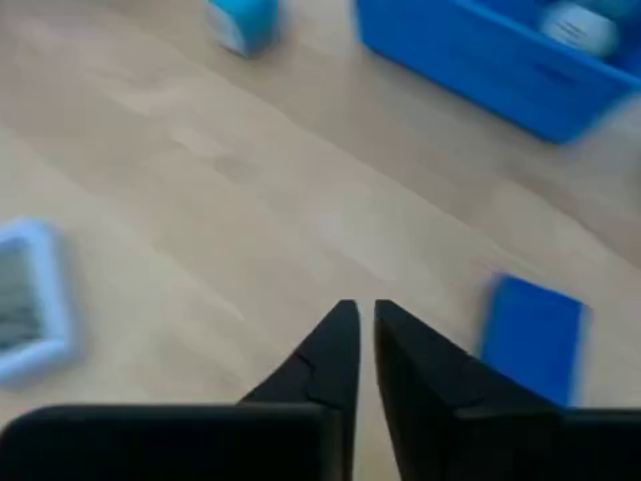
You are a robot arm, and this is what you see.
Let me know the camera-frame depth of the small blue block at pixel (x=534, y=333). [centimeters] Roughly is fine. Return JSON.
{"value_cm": 17}

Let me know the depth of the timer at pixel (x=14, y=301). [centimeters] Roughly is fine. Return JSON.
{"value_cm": 17}

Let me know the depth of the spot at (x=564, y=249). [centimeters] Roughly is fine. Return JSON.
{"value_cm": 20}

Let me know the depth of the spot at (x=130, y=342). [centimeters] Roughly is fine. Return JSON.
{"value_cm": 18}

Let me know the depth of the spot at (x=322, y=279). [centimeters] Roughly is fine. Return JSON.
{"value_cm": 19}

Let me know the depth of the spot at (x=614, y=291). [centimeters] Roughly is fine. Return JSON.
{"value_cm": 19}

